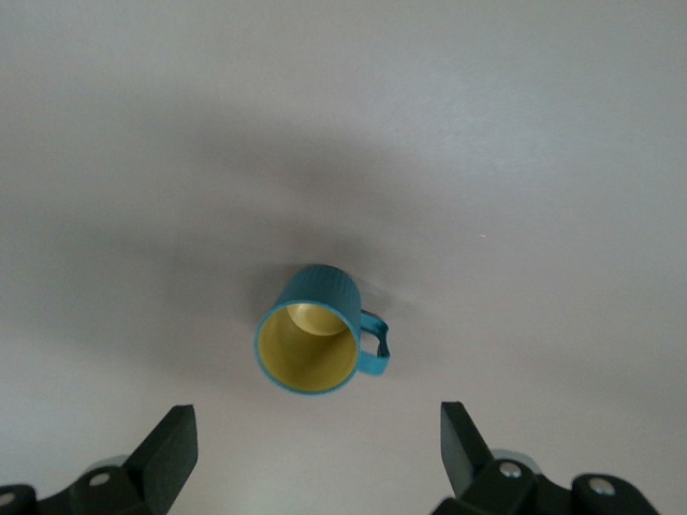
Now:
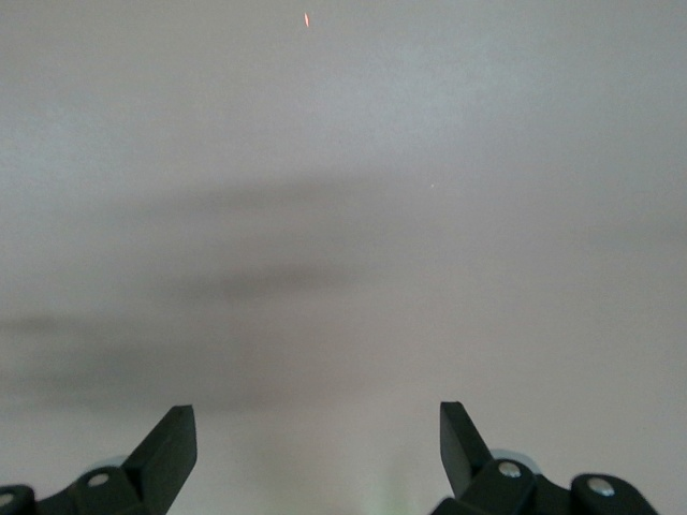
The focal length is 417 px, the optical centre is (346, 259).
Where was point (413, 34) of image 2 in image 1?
[549, 35]
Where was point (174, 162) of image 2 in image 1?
[175, 59]
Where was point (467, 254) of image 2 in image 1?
[480, 332]
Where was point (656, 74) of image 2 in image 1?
out of view
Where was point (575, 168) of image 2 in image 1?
[658, 292]
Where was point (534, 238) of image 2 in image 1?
[566, 349]
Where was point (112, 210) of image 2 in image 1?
[72, 84]
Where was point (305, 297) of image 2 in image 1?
[266, 296]
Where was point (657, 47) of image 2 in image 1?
out of view
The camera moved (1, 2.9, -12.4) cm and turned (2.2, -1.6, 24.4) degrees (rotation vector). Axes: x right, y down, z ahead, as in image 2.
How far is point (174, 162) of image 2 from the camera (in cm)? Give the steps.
Match in image 1: (175, 59)
Lens distortion: small
Without the rotation = (175, 59) rotated by (-2.2, 1.6, -24.4) degrees = (128, 163)
Parallax in x = 128 - 174 = -46 px
Pixels from centre = 128 - 346 = -218 px
Depth = (focal length * move right - pixels from centre * move ahead) / parallax = (417 * 1 - (-218) * (-12.4)) / (-46) = (417 - 2703.2) / (-46) = -2286.2 / (-46) = 49.7 cm
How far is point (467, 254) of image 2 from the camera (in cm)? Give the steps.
Match in image 1: (480, 332)
Lens distortion: small
Without the rotation = (480, 332) rotated by (-2.2, 1.6, -24.4) degrees = (515, 283)
Parallax in x = 515 - 467 = 48 px
Pixels from centre = 515 - 346 = 169 px
Depth = (focal length * move right - pixels from centre * move ahead) / parallax = (417 * 1 - 169 * (-12.4)) / 48 = (417 - (-2095.6)) / 48 = 2512.6 / 48 = 52.3 cm
